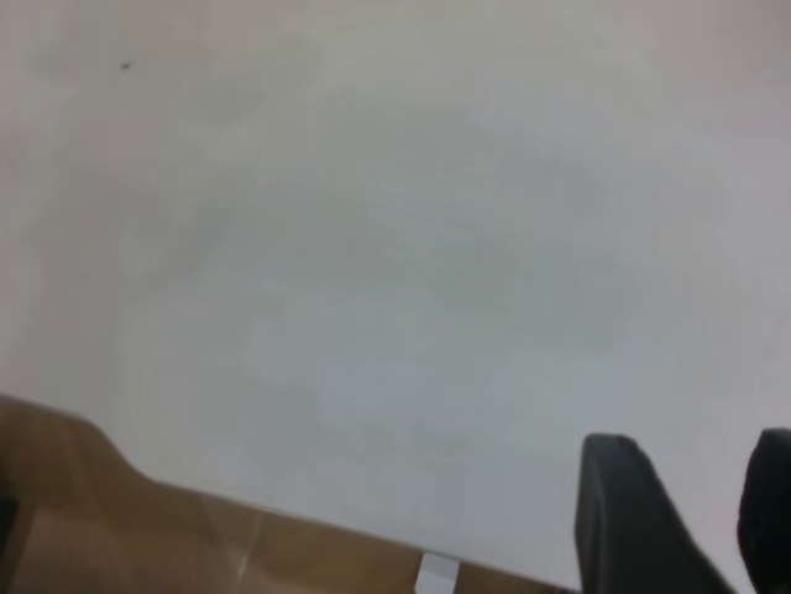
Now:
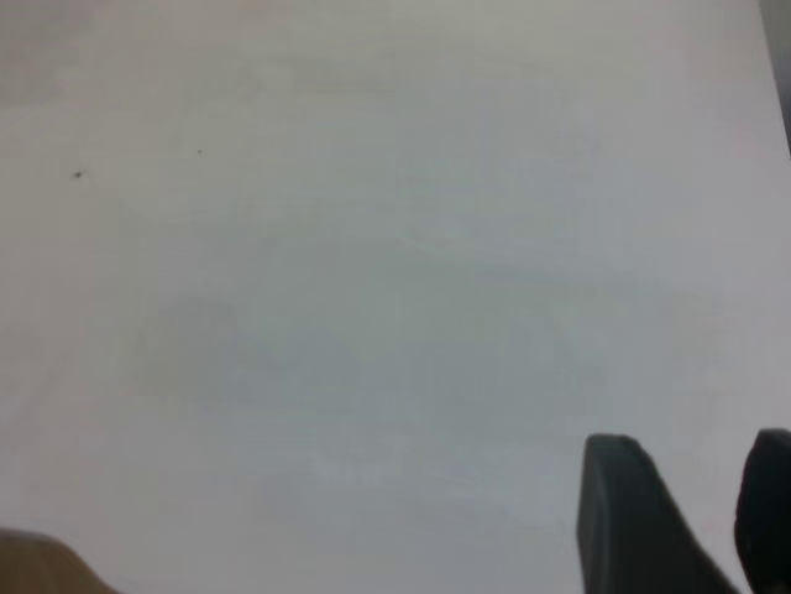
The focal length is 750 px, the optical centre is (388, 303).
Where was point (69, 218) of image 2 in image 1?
[114, 114]
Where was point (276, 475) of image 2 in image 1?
[294, 389]
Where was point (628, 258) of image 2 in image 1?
[654, 216]
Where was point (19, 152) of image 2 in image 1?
[67, 39]
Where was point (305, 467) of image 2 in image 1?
[322, 384]
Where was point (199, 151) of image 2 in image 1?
[245, 57]
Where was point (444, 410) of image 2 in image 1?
[456, 346]
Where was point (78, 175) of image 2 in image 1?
[126, 66]
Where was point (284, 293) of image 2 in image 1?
[317, 215]
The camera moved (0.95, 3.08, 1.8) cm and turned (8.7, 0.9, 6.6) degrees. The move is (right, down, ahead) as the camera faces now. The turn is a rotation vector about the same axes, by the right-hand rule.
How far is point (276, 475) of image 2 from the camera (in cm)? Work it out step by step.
Match in image 1: (294, 389)
Lens distortion: small
Without the rotation = (294, 389) rotated by (-8.7, -0.9, -6.6) degrees = (296, 519)
Parallax in y = 519 - 475 = 44 px
Pixels from centre = 519 - 303 = 216 px
Depth = (focal length * move down - pixels from centre * move ahead) / parallax = (750 * 3.08 - 216 * 1.8) / 44 = (2310 - 388.8) / 44 = 1921.2 / 44 = 43.7 cm
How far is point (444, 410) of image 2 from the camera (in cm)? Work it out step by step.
Match in image 1: (456, 346)
Lens distortion: small
Without the rotation = (456, 346) rotated by (-8.7, -0.9, -6.6) degrees = (457, 454)
Parallax in y = 454 - 410 = 44 px
Pixels from centre = 454 - 303 = 151 px
Depth = (focal length * move down - pixels from centre * move ahead) / parallax = (750 * 3.08 - 151 * 1.8) / 44 = (2310 - 271.8) / 44 = 2038.2 / 44 = 46.3 cm
